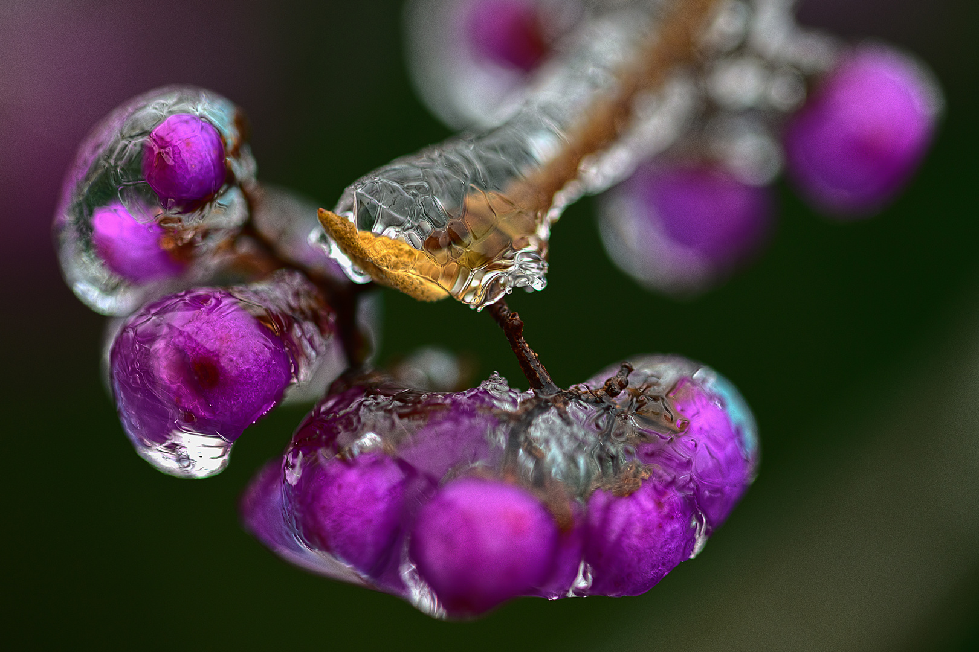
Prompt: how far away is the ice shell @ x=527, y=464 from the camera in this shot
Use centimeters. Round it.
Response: The depth is 4 cm.

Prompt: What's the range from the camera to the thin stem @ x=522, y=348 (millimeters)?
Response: 36 mm.

